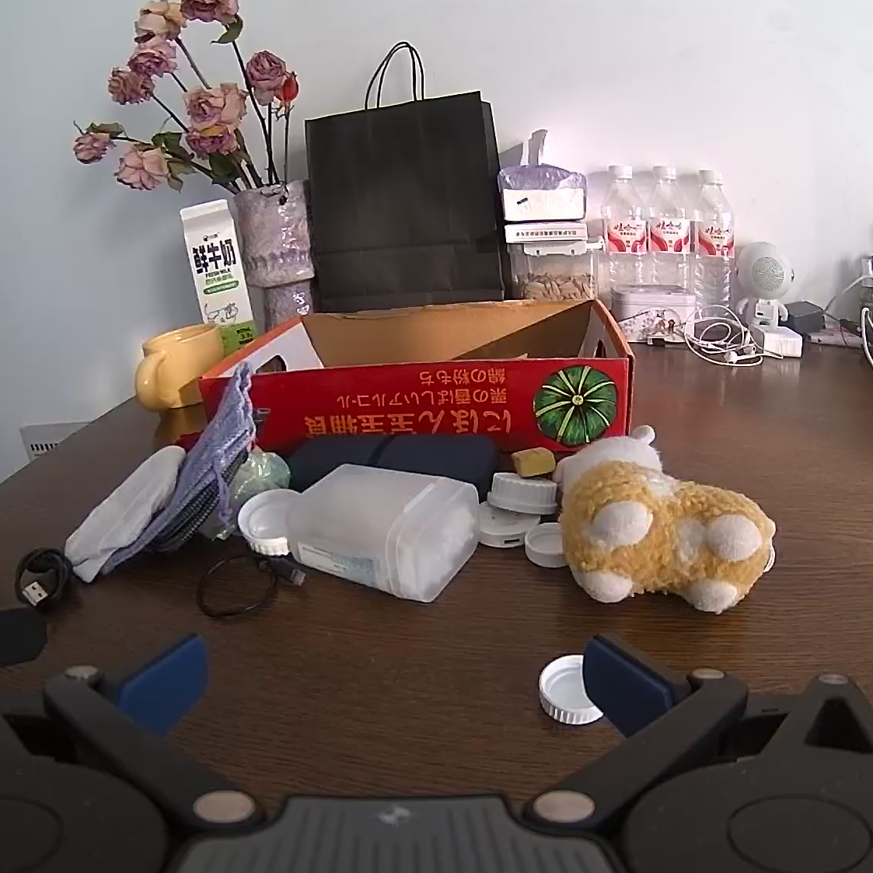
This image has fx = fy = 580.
How long is the plastic container at its longest point?
(A) 2.5 inches
(B) 3.9 inches
=> B
What's the distance from my viewpoint to the plush toy?
(A) 9.1 inches
(B) 17.5 inches
(C) 33.8 inches
(D) 4.7 inches
=> A
how far away is the plastic container from the camera in this shot
(A) 10.4 inches
(B) 36.6 inches
(C) 19.5 inches
=> A
Find the distance between the red cardboard box and the camera.
(A) 15.8 inches
(B) 5.1 inches
(C) 7.4 inches
(D) 10.9 inches
=> A
